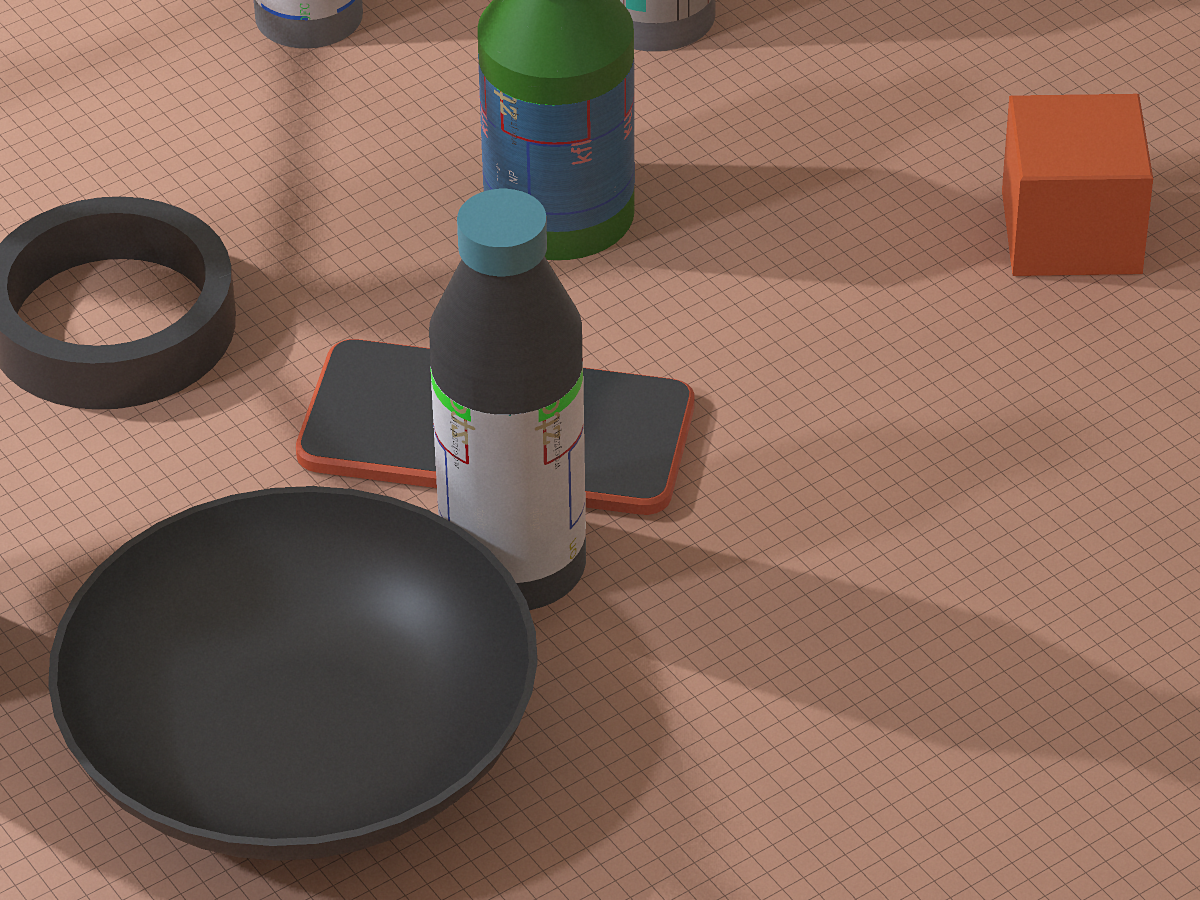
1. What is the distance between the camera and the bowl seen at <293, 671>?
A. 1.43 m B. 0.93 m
A
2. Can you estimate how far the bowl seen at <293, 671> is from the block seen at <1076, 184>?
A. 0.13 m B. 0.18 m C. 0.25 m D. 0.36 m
D
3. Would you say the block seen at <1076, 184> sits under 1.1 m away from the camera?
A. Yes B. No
B
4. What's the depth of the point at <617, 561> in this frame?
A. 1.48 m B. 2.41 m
A
